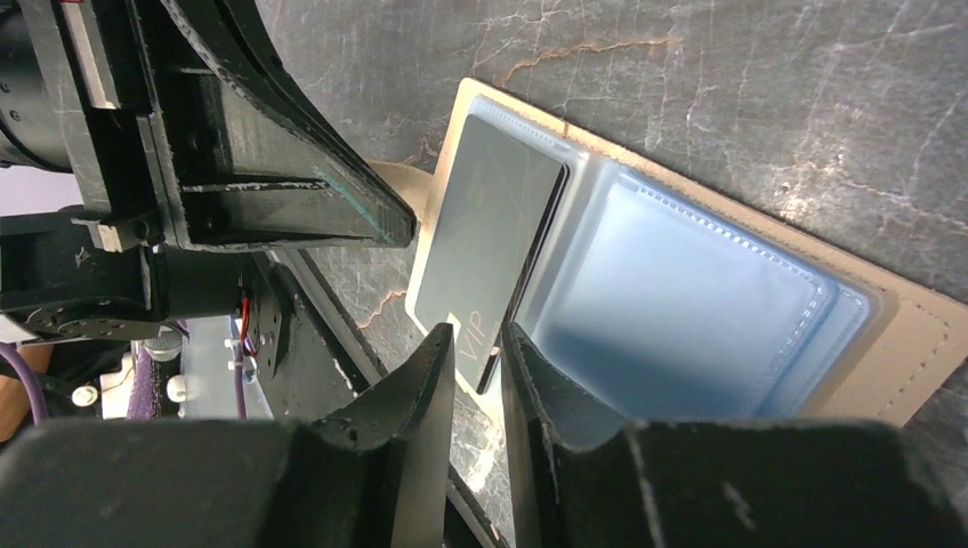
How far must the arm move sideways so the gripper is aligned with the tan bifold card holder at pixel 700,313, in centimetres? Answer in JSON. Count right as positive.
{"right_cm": 5.1}
